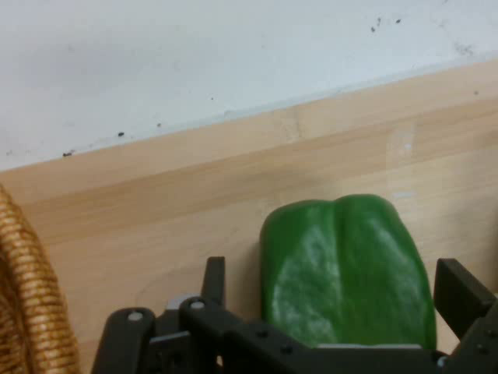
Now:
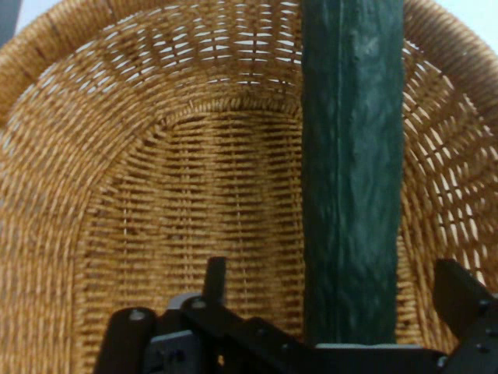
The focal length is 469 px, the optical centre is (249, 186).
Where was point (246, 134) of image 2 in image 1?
out of view
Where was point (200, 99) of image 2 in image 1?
out of view
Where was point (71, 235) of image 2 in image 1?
out of view
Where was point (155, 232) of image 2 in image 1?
out of view
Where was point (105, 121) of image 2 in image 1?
out of view
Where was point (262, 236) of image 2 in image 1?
out of view
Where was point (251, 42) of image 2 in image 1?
out of view
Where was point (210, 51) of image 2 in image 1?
out of view
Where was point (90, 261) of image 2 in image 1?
out of view
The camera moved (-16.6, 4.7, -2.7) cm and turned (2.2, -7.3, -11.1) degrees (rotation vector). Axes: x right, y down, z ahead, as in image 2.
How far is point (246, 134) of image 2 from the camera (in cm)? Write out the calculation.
Match in image 1: out of view, so can't triangulate
Depth by eye ≈ 27.1 cm
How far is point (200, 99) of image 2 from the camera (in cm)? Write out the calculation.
Match in image 1: out of view, so can't triangulate
Depth by eye ≈ 27.6 cm
